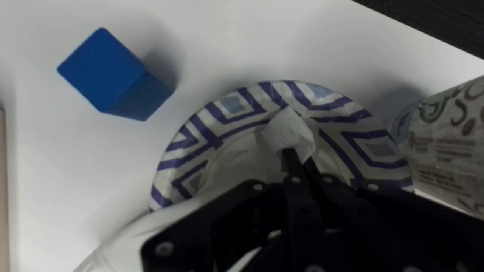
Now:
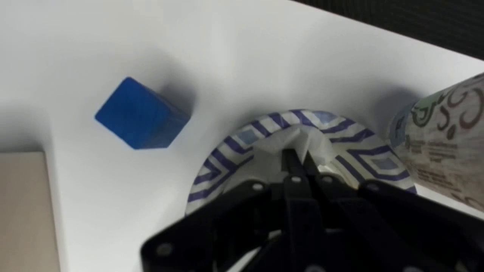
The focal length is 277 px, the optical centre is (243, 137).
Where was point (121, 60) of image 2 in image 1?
[102, 18]
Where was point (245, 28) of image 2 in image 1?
out of view
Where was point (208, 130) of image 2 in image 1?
[192, 106]
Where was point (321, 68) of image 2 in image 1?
[323, 52]
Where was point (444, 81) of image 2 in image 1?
[451, 81]
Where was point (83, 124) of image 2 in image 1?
[52, 85]
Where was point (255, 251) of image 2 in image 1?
on the gripper
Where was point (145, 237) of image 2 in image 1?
[111, 217]
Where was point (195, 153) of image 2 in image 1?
[175, 130]
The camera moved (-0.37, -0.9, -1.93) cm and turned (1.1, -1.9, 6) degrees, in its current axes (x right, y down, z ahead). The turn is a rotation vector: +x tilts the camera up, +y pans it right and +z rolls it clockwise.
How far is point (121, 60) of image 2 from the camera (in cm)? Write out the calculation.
In image 1: (102, 18)
Lens distortion: small
Corrected for the turn = (102, 18) rotated by (-1.1, 1.9, -6) degrees = (103, 41)
Parallax in y = 41 - 60 = -19 px
Pixels from centre = 41 - 137 = -96 px
Depth = (focal length · move down - pixels from centre · move ahead) / parallax = (277 · (-0.9) - (-96) · (-1.93)) / (-19) = (-249.3 - 185.28) / (-19) = -434.58 / (-19) = 22.9 cm
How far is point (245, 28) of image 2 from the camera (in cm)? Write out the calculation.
In image 1: out of view, so can't triangulate
Depth by eye ≈ 21.9 cm
